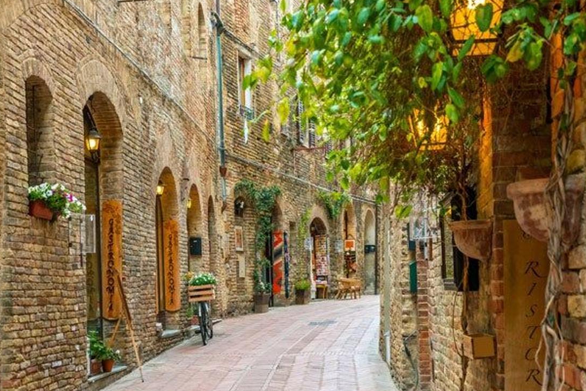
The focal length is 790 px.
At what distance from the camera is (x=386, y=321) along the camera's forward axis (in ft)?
34.9

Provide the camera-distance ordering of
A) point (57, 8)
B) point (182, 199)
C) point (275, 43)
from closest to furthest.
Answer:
point (275, 43), point (57, 8), point (182, 199)

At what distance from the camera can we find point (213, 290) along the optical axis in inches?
516

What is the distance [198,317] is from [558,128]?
1121 cm

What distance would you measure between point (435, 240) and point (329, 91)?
208cm

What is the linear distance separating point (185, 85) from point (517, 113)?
11389 mm

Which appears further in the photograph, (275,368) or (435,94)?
(275,368)

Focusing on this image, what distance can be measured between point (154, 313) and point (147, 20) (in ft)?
14.3

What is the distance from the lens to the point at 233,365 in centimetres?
1052

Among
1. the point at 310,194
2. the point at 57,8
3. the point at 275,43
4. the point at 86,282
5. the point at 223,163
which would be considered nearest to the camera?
the point at 275,43

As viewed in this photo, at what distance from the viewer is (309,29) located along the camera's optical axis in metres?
3.39

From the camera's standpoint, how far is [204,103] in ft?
55.1

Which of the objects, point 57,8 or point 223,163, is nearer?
point 57,8

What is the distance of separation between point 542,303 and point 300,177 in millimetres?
20387

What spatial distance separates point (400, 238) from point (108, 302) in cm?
385

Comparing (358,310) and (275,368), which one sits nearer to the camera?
(275,368)

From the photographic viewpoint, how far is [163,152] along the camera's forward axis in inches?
493

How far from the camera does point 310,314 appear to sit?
1851cm

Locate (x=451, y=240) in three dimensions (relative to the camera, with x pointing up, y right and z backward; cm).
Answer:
(-30, 103, -515)

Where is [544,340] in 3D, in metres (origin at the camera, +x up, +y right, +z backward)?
(-0.54, 0.95, -2.97)

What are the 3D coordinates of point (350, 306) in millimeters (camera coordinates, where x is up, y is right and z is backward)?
(-2976, 1527, -21045)

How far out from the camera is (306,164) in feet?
81.4

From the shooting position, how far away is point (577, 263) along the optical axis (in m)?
2.71
